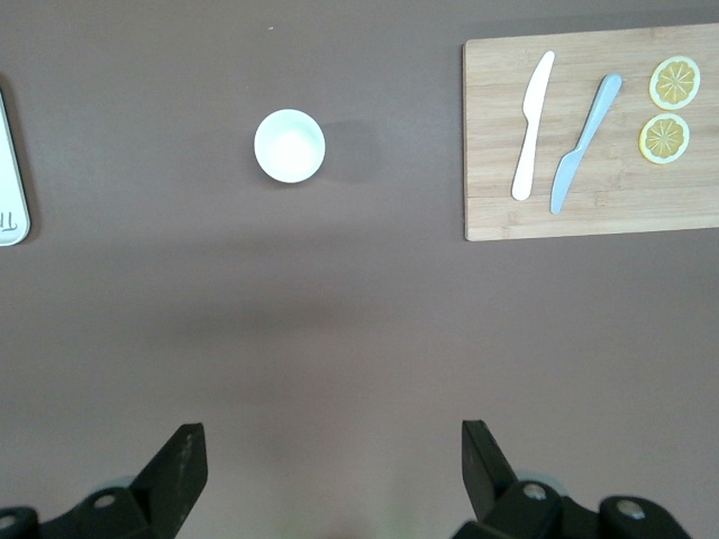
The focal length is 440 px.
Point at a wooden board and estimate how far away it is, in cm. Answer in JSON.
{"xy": [620, 193], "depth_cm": 54.3}
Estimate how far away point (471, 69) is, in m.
0.511
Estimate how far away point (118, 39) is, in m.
0.518
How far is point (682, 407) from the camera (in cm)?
61.3
